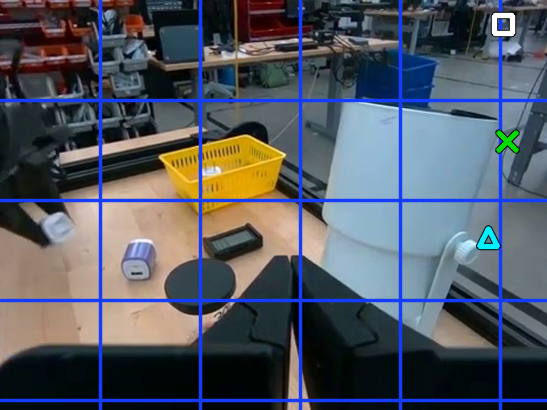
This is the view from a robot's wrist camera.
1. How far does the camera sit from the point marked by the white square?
roughly 5.02 m
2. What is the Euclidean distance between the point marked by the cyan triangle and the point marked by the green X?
roughly 1.38 m
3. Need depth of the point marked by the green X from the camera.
roughly 2.85 m
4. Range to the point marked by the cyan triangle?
roughly 1.84 m
